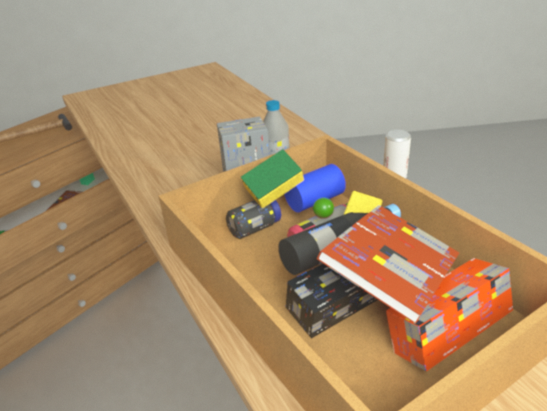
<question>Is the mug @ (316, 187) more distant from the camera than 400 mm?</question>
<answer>Yes.</answer>
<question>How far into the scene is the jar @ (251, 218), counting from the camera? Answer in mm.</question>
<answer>993</answer>
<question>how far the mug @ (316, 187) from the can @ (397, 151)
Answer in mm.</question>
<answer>201</answer>
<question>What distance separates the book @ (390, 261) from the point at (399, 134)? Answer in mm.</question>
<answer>433</answer>
